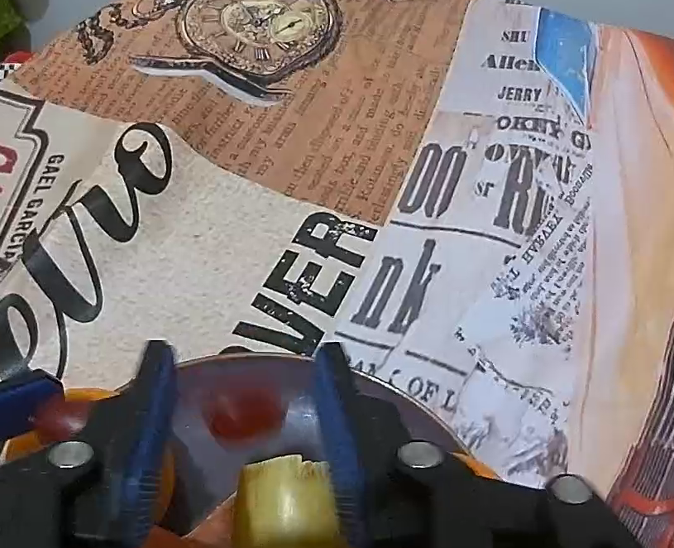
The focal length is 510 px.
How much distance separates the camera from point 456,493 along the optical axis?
72 millimetres

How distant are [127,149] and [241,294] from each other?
0.397 ft

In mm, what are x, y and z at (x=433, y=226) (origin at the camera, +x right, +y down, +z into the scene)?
(54, -25, 279)

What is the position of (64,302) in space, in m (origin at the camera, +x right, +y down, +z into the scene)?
(-0.143, 0.017, 0.244)

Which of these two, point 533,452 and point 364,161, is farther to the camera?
point 364,161

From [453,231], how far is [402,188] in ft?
0.148

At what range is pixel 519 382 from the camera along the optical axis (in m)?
0.225

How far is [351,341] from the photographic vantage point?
0.818 ft

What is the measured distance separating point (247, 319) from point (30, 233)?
0.148 meters

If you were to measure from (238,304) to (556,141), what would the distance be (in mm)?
215

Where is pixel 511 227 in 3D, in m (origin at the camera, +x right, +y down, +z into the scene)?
(0.096, -0.024, 0.268)

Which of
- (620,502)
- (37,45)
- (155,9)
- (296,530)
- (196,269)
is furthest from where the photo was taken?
(37,45)

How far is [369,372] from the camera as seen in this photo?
23.7 centimetres

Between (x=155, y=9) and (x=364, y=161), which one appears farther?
(x=155, y=9)

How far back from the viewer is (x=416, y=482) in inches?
2.96

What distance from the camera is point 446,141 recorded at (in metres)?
0.314

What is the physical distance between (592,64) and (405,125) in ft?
0.507

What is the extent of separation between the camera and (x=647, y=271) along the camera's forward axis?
240mm

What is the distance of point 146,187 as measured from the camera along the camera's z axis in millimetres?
279

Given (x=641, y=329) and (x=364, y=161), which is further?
(x=364, y=161)

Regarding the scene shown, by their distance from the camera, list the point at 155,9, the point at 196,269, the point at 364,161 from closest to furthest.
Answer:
the point at 196,269 < the point at 364,161 < the point at 155,9

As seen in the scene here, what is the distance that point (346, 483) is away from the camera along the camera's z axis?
0.081 metres

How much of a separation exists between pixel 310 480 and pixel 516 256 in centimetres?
17.0
